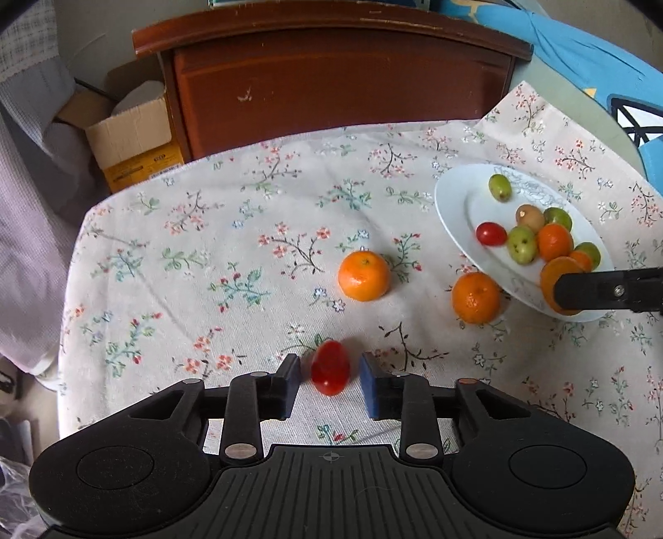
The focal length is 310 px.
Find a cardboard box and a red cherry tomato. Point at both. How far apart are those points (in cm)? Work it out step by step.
Cardboard box: pixel (129, 137), depth ≈ 31.8 cm
Red cherry tomato: pixel (330, 367), depth ≈ 15.5 cm
Gap across the image ≈ 36.9 cm
Depth gap = 31.8 - 15.5 = 16.3 cm
Straight-line distance = √(gap across the image² + depth gap²) = √(36.9² + 16.3²) = 40.3 cm
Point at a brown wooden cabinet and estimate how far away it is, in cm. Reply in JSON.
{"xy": [332, 83], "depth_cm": 27.4}
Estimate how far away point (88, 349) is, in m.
0.16
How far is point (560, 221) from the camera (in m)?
0.23
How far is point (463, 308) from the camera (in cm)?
18.1
